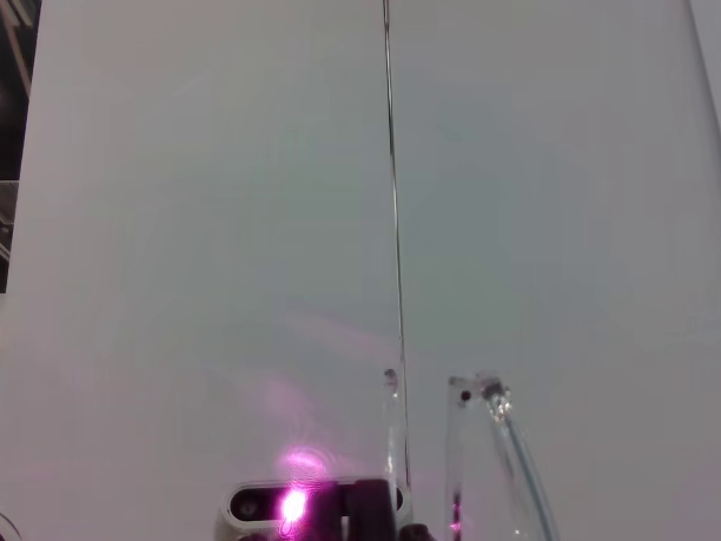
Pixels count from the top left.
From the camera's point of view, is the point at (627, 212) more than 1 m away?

No.

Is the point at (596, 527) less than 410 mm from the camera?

No.

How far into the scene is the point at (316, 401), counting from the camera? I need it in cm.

About 69.0 cm.

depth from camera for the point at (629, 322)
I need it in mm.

About 697 mm.

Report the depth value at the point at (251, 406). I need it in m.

About 0.692 m.

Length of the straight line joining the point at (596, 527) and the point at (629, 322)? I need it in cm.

About 19.5 cm.

